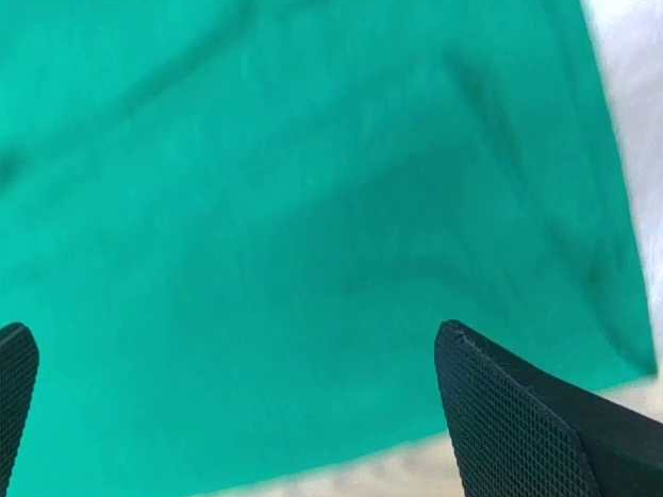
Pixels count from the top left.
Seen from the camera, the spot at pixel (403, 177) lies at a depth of 217 mm.
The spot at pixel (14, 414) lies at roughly 132 mm from the camera.
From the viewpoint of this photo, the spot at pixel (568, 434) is 90 mm away.
